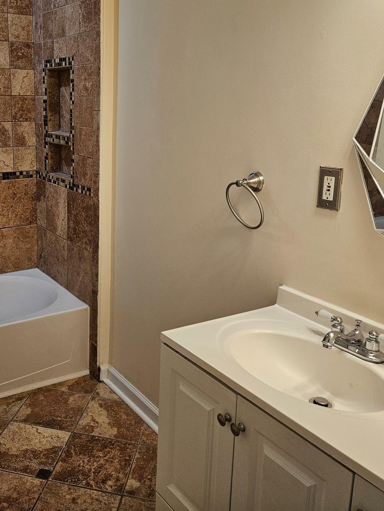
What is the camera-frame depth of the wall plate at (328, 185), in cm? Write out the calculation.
Opposite edges: (331, 167), (327, 209)
True size parallel to the image plane ≈ 12.0 cm
Size in pixels = √((331 - 327)² + (209 - 167)²) = 42 px
Focal length ≈ 530 px
Depth = focal length · true size / size in pixels = 530 · 12.0 / 42 = 151.4 cm
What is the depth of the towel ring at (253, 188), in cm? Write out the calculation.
Opposite edges: (253, 171), (253, 229)
True size parallel to the image plane ≈ 19.1 cm
Size in pixels = 229 - 171 = 58 px
Depth = focal length · true size / size in pixels = 530 · 19.1 / 58 = 174.5 cm
